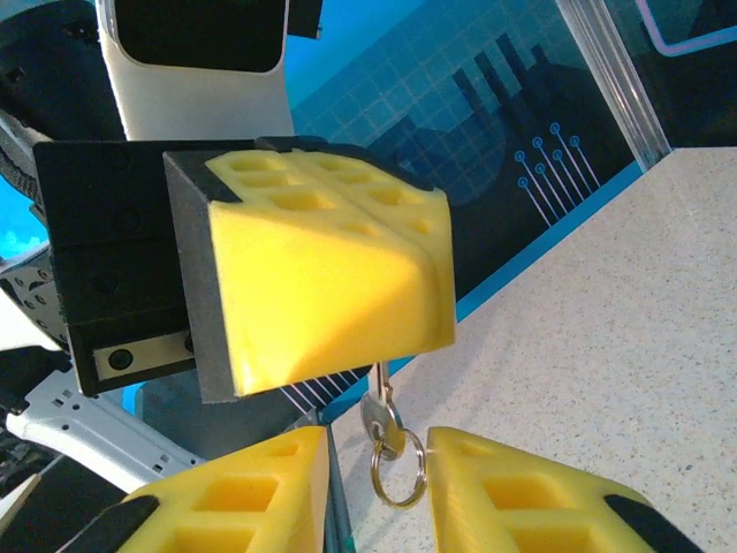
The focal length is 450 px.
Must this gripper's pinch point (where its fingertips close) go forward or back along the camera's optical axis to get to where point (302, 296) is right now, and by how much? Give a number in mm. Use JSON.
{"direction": "back", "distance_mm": 21}

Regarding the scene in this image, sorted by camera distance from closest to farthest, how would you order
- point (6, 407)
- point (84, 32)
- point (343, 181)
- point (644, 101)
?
point (343, 181)
point (84, 32)
point (6, 407)
point (644, 101)

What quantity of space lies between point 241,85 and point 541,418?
448 millimetres

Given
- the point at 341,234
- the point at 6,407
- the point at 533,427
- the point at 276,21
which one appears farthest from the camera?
the point at 533,427

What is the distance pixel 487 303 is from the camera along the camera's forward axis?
71.5cm

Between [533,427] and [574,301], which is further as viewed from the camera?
[574,301]

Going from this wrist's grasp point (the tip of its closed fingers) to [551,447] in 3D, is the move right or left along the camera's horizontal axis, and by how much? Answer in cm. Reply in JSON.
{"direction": "right", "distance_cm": 17.3}

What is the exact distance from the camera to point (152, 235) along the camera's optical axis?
11.6 cm

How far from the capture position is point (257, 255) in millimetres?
73

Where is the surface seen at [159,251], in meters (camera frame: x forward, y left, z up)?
(0.119, 0.056, 0.008)

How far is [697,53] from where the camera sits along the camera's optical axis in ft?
1.992

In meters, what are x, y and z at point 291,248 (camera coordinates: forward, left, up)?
(0.071, 0.012, 0.005)

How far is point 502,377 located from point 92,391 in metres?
0.501

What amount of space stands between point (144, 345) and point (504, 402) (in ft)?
1.525

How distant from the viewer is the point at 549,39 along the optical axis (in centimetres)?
71.1

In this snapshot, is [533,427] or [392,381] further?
[392,381]

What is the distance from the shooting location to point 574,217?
0.777 m

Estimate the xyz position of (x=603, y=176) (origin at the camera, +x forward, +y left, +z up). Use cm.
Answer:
(79.2, -41.3, 18.4)

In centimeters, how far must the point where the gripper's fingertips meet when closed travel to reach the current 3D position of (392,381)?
62.8

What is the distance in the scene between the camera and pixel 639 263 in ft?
1.829

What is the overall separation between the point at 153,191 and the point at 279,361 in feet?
0.215

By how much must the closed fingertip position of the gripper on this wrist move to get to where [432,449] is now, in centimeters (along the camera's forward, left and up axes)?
(-0.7, -1.1, 0.2)

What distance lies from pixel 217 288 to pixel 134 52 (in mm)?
70

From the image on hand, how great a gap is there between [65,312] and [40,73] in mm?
105

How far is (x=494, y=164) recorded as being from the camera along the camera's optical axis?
0.751m

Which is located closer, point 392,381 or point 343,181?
point 343,181

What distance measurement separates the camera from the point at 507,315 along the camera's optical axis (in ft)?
2.141
